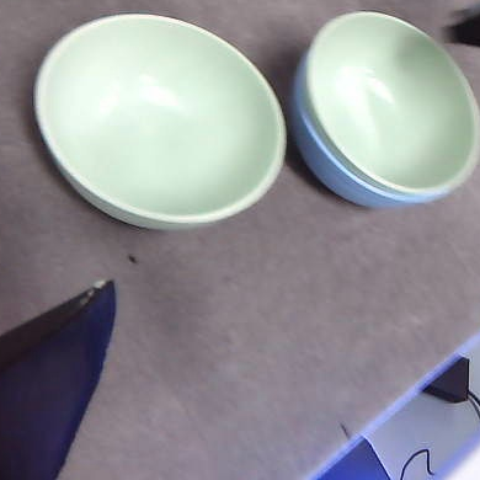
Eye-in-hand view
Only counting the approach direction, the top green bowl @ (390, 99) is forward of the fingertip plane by 34.1 centimetres.
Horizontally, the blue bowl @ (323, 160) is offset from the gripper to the right.
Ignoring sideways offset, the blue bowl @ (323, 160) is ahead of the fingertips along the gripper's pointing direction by 24.5 centimetres.
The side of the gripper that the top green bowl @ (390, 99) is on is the right.
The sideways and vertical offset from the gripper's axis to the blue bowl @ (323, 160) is 1.2 centimetres to the right and 4.5 centimetres down.
